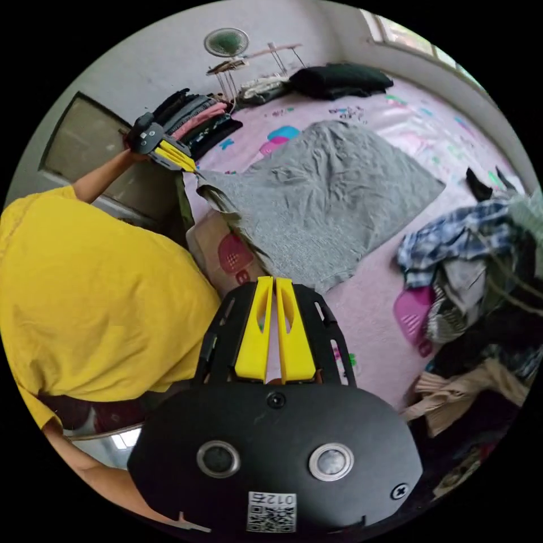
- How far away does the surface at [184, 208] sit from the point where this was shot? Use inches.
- 23.5 inches
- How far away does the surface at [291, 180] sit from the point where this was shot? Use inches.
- 16.2 inches
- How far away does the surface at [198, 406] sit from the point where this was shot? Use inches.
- 1.6 inches
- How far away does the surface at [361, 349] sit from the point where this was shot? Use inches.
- 11.6 inches
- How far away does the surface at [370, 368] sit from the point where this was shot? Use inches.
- 11.0 inches
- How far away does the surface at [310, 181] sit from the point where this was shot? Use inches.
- 15.5 inches
